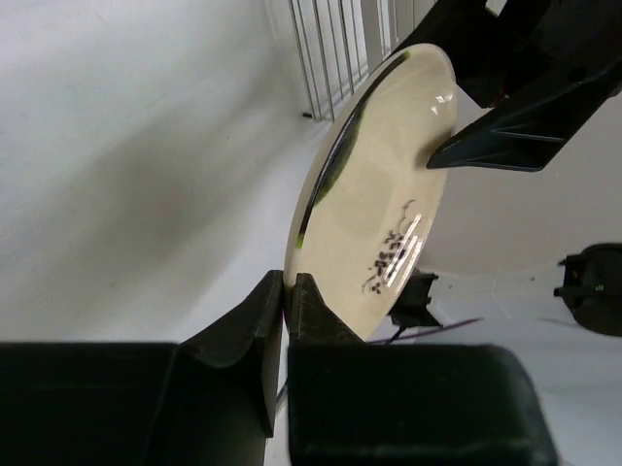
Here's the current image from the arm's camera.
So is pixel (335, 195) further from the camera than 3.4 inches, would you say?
yes

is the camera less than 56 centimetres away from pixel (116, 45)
yes

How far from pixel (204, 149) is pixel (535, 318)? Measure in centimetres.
about 46.3 centimetres

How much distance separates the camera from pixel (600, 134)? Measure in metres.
about 0.628 metres

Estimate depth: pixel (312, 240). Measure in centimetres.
about 15.9 centimetres

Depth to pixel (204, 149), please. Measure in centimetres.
about 32.3 centimetres

